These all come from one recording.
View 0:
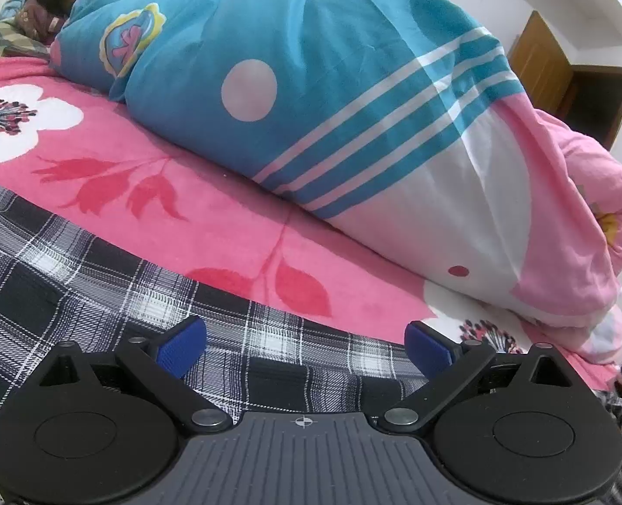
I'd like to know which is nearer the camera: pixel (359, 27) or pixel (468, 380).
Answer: Pixel (468, 380).
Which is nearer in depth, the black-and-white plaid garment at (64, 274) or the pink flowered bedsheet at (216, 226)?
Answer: The black-and-white plaid garment.
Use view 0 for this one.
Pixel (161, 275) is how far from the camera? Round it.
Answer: 0.16 m.
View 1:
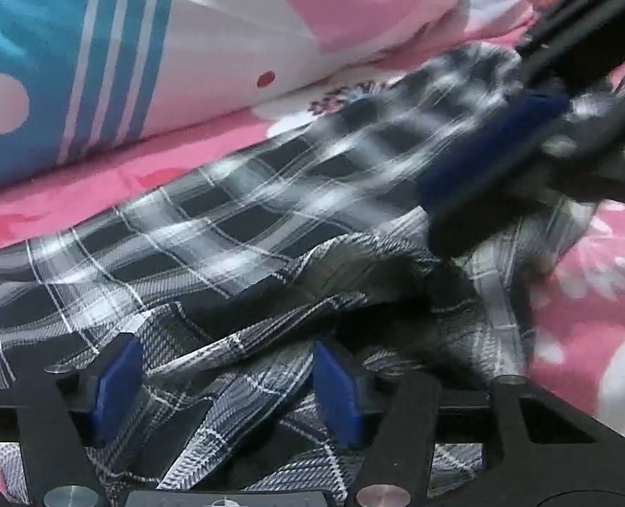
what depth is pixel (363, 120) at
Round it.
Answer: 0.37 m.
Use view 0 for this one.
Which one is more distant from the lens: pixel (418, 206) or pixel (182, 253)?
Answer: Pixel (418, 206).
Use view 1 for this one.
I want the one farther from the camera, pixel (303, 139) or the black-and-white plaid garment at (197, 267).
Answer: Pixel (303, 139).
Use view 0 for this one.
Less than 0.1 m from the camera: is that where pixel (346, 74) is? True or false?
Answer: False.
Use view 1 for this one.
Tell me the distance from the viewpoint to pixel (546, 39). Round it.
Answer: 0.16 m.
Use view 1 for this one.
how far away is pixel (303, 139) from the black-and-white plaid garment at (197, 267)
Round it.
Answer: 0.14 m.
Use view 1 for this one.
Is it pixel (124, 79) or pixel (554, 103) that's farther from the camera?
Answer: Pixel (124, 79).
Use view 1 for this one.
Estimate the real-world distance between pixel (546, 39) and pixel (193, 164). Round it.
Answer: 0.33 m.
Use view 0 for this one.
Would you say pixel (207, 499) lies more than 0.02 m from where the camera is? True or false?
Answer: True.
